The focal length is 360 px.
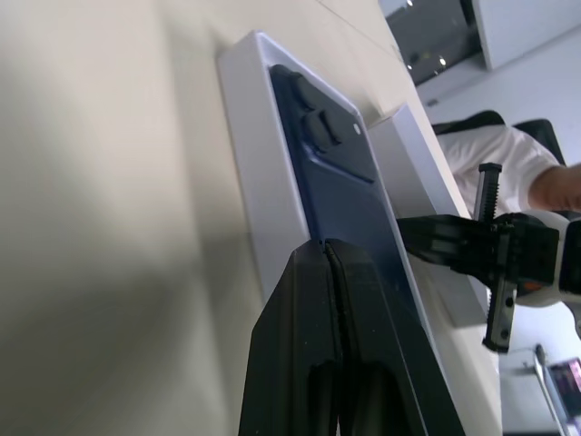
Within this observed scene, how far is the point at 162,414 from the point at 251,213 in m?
0.070

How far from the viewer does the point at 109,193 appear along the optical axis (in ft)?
0.311

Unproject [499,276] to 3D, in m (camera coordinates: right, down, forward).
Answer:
(0.132, 0.035, 0.223)

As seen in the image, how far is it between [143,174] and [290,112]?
61 mm

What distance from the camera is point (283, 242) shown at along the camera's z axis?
119 millimetres

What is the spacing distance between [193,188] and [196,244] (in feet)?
0.067

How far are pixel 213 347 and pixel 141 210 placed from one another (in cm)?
4.4

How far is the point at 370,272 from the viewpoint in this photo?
0.073 meters

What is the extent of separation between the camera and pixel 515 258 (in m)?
0.221

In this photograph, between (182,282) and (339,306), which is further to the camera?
(182,282)

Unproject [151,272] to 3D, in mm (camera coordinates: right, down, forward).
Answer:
(-37, 14, 96)

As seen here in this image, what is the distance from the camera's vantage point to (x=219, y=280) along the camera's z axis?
11.4 centimetres

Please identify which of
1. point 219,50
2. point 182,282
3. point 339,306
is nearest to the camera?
point 339,306

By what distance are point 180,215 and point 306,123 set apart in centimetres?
6.2

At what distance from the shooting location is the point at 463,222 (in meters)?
0.246

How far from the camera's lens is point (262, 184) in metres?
0.131

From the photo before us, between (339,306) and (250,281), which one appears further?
(250,281)

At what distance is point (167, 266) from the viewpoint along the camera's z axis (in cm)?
10.1

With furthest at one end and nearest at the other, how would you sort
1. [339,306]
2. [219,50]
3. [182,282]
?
[219,50] > [182,282] > [339,306]

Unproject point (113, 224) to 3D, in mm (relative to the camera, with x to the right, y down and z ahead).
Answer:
(-46, 1, 92)

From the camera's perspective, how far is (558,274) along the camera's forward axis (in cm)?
21.8

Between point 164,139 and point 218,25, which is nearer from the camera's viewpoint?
point 164,139

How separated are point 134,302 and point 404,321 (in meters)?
0.064
